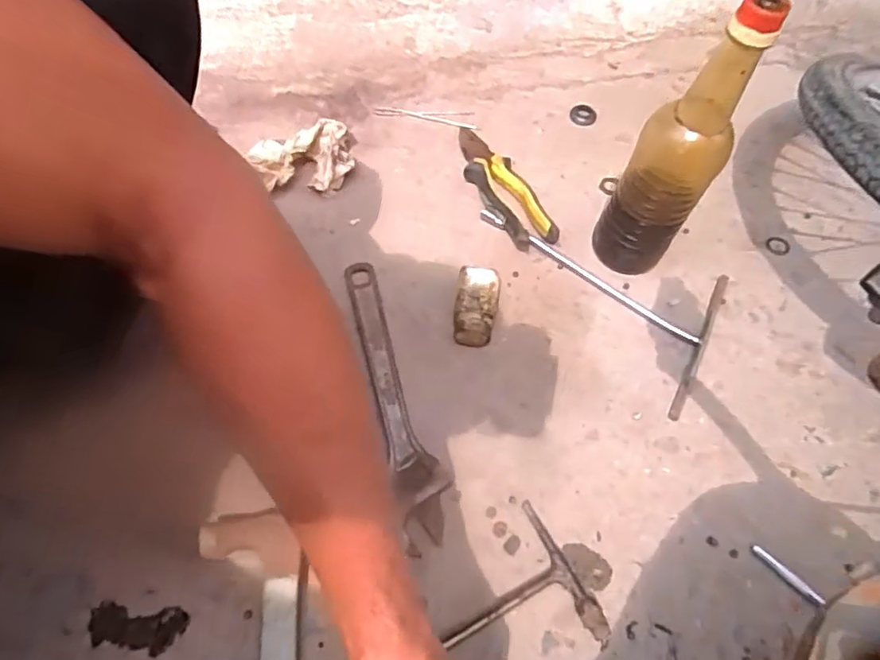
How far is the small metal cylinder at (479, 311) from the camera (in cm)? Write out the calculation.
Edge pixels: (483, 267), (470, 347)
Real span across the view ≈ 8.0 cm
Apparent span = √((483 − 470)² + (347 − 267)²) = 81 px
Focal length ≈ 590 px
Depth = focal length × real span / apparent span = 590 × 8.0 / 81 = 58.3 cm
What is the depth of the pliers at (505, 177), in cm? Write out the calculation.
Edge pixels: (462, 127), (551, 244)
Real span across the view ≈ 16.5 cm
Apparent span = √((551 − 462)² + (244 − 127)²) = 147 px
Depth = focal length × real span / apparent span = 590 × 16.5 / 147 = 66.2 cm
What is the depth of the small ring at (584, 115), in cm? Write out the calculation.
Edge pixels: (568, 115), (597, 115)
Real span across the view ≈ 3.6 cm
Apparent span = 597 − 568 = 29 px
Depth = focal length × real span / apparent span = 590 × 3.6 / 29 = 73.2 cm
